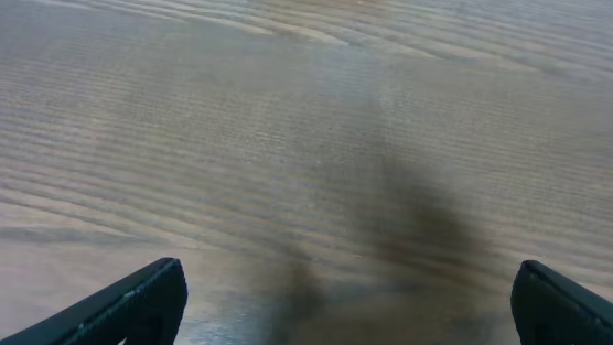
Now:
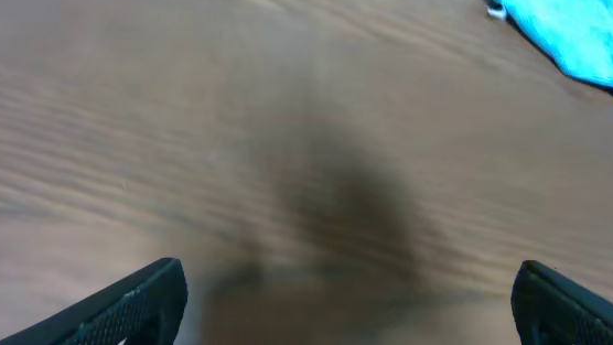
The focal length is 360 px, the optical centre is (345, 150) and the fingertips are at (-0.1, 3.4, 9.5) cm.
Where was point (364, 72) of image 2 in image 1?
[426, 92]
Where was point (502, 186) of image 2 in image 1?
[584, 194]
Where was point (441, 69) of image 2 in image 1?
[506, 81]
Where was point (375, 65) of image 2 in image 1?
[437, 85]
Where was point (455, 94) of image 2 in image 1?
[524, 104]
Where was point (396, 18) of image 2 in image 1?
[455, 36]
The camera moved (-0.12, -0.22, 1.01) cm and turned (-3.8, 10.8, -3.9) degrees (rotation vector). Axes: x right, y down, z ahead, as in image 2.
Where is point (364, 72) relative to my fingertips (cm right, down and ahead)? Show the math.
In image 1: (426, 92)
Lens distortion: small
Without the rotation = (426, 92) rotated by (3.8, -10.8, 3.9) degrees = (362, 72)
Shift in x = 362 - 364 = -2 px, too small to triangulate
Depth ≈ 26.5 cm
Right of the camera = (x - centre x) × depth / focal length = (364 - 345) × 26.5 / 360 = 1.4 cm
Down from the camera = (y - centre y) × depth / focal length = (72 - 150) × 26.5 / 360 = -5.7 cm
Offset = (right, down, depth) - fingertips = (1.4, -5.7, 26.5) - (-0.1, 3.4, 9.5) = (1.5, -9.1, 17.0) cm
Between the fingers? no
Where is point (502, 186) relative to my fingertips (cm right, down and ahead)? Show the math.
In image 1: (584, 194)
Lens distortion: small
Without the rotation = (584, 194) rotated by (3.8, -10.8, 3.9) degrees = (493, 179)
Shift in x = 493 - 502 = -9 px, too small to triangulate
Depth ≈ 24.6 cm
Right of the camera = (x - centre x) × depth / focal length = (502 - 345) × 24.6 / 360 = 10.7 cm
Down from the camera = (y - centre y) × depth / focal length = (186 - 150) × 24.6 / 360 = 2.5 cm
Offset = (right, down, depth) - fingertips = (10.7, 2.5, 24.6) - (-0.1, 3.4, 9.5) = (10.8, -0.9, 15.1) cm
Between the fingers? no
